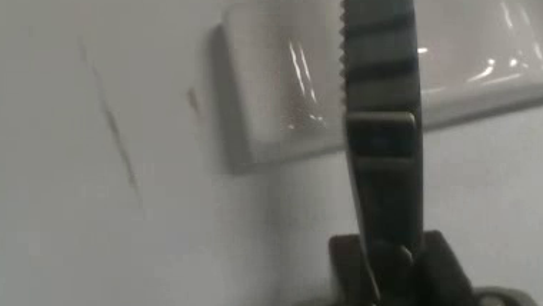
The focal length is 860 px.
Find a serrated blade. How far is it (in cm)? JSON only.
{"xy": [379, 7], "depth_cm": 16.2}
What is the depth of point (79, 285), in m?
0.237
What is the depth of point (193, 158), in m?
0.243
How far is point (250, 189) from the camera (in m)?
0.241
